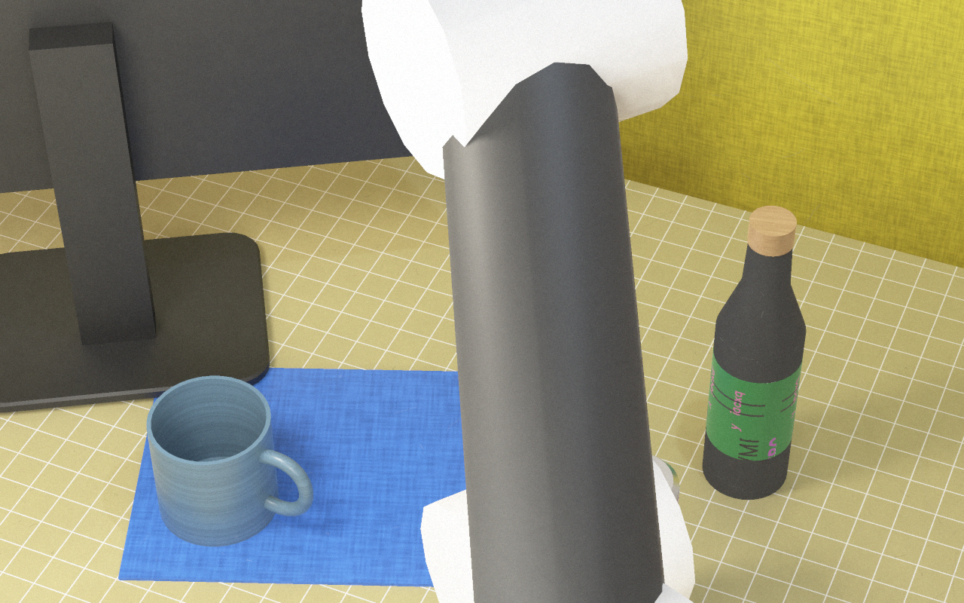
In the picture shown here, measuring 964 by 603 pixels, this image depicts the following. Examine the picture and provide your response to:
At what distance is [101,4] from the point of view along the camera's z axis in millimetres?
1438

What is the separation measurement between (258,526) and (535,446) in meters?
0.59

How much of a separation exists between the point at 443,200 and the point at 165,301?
24.9 centimetres

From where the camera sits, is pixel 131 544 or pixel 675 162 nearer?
pixel 131 544

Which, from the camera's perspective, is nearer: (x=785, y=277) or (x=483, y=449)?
(x=483, y=449)

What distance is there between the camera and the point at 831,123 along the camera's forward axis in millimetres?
1761

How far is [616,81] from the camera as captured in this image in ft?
3.31

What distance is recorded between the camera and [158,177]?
1.54 metres

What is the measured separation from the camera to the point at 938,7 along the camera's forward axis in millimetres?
1650

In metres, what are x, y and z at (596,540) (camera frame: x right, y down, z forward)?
(0.048, 0.101, 0.914)

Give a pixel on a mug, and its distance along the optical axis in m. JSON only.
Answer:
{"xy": [224, 485], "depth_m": 1.436}

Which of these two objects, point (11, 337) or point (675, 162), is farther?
point (675, 162)

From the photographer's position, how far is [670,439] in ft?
5.09

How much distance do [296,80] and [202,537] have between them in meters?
0.32

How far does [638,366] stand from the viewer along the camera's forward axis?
3.162ft

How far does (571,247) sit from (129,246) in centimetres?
65.9

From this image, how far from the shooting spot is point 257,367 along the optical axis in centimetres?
158.9

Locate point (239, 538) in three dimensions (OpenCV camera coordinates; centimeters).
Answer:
(-16.6, 16.2, 147.5)
